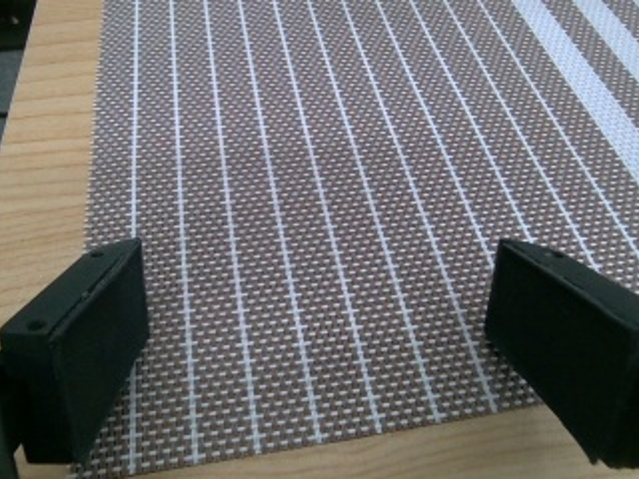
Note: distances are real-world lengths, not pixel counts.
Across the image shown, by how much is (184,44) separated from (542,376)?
0.142 m

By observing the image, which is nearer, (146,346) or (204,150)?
(146,346)

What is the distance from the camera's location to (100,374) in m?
0.067

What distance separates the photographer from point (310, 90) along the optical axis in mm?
139

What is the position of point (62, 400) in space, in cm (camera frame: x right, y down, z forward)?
(-3.6, 2.3, 5.8)

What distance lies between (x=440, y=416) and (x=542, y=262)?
0.040 meters

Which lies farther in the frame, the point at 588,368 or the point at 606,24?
the point at 606,24

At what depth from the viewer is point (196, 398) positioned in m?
0.093

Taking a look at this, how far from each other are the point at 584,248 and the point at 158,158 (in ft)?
0.386

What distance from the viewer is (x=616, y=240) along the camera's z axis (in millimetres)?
119

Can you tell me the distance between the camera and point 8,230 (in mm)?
108

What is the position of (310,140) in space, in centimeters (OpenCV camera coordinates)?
(-0.3, -2.9, 12.9)

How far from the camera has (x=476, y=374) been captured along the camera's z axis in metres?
0.101

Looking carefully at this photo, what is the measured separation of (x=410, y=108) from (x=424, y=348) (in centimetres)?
7.5

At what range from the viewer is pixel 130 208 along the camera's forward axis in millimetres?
114

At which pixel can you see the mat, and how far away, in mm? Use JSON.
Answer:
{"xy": [306, 180], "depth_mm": 122}

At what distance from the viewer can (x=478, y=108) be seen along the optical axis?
0.458 ft

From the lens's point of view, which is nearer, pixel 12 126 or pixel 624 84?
pixel 12 126
